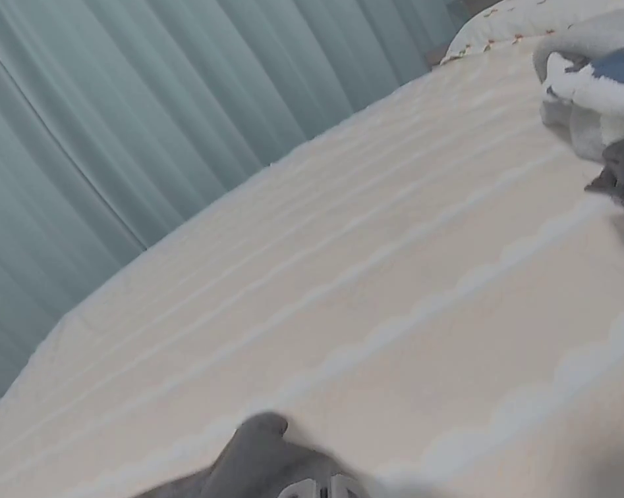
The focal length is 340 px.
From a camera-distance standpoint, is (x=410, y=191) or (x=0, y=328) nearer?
(x=410, y=191)

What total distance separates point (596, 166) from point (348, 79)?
1.18 metres

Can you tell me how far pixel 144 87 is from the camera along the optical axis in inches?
43.93

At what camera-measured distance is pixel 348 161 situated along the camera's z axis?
0.52 meters

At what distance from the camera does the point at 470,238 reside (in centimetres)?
20.5

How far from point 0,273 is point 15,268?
0.373ft

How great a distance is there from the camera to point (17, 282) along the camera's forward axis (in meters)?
1.33

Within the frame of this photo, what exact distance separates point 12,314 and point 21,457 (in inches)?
62.79

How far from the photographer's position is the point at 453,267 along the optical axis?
0.19m

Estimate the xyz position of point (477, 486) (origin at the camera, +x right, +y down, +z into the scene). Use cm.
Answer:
(5.6, 7.6, 8.9)

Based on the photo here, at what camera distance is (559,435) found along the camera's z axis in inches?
3.43

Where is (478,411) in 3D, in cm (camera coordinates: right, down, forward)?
(6.4, 6.0, 11.2)

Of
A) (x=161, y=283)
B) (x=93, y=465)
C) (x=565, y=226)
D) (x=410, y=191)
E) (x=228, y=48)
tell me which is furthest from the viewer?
(x=228, y=48)

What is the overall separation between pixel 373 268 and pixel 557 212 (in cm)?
12.4

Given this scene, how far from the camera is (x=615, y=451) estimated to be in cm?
7.2

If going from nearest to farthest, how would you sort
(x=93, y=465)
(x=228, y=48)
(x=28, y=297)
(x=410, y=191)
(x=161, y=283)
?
1. (x=93, y=465)
2. (x=410, y=191)
3. (x=161, y=283)
4. (x=228, y=48)
5. (x=28, y=297)

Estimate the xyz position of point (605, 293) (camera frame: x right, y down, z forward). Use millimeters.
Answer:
(128, 15, 120)

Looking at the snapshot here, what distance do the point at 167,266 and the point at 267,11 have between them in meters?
0.98

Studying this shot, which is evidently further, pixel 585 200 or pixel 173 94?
pixel 173 94

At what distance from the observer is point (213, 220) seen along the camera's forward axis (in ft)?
2.47

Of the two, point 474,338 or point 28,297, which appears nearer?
point 474,338

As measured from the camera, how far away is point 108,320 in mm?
580

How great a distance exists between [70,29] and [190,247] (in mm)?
1061
